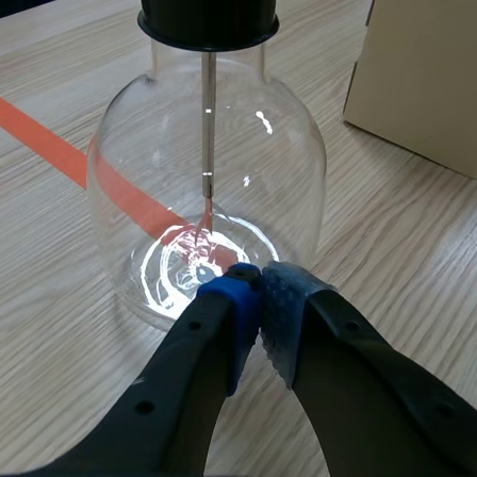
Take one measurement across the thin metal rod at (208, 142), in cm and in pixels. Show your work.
True size: about 4.3 cm
Endpoints: (208, 52), (208, 198)
Size in the image = 198 - 52 = 146 px
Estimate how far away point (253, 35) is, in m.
0.11
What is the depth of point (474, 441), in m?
0.06
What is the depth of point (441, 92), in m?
0.23
